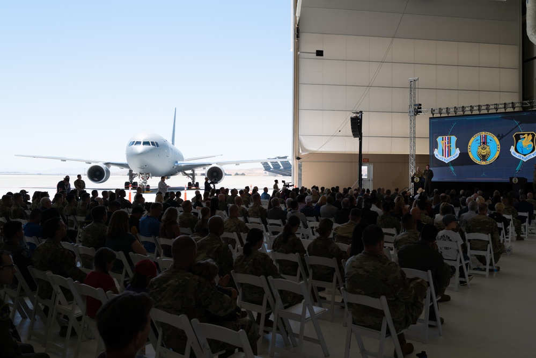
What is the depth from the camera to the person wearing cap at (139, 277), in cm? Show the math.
Edge pixels: (150, 259), (137, 292)
True size across the view ≈ 24.0 cm
Size in the image = √((150 - 137)² + (292 - 259)²) = 35 px
Focal length ≈ 420 px
Distance = focal length × true size / size in the image = 420 × 24.0 / 35 = 288.0 cm
